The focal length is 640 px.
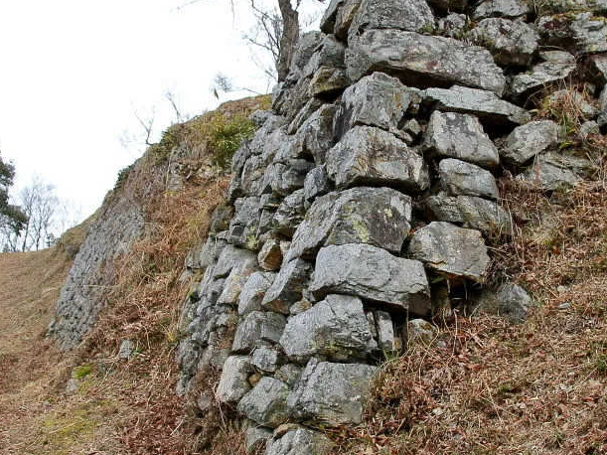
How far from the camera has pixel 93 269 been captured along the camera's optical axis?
39.6 ft

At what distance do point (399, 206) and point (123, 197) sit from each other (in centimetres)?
883

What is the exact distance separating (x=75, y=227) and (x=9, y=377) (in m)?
11.1

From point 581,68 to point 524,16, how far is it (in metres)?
0.91

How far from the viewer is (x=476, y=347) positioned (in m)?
5.10

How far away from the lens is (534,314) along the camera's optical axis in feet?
16.9

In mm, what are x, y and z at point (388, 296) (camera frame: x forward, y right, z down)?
(5240, 704, 565)

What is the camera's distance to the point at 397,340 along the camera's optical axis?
206 inches

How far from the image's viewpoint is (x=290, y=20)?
15977 millimetres

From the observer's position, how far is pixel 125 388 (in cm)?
793

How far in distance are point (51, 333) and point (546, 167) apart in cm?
900

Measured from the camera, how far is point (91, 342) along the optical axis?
930 cm

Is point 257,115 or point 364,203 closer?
point 364,203

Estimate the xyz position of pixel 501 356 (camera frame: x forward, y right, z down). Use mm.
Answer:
(4922, 1543, 1003)

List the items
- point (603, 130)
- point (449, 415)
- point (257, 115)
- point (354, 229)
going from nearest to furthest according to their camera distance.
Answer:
point (449, 415) < point (354, 229) < point (603, 130) < point (257, 115)

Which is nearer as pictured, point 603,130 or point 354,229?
point 354,229

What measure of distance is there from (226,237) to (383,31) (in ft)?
10.3

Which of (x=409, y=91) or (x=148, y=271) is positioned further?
(x=148, y=271)

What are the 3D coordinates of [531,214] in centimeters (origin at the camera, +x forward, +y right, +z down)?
(599, 218, -13)

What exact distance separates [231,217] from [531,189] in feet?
12.6

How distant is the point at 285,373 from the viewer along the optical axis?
536 cm

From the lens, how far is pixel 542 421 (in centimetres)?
415

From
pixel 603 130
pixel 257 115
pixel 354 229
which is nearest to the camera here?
pixel 354 229
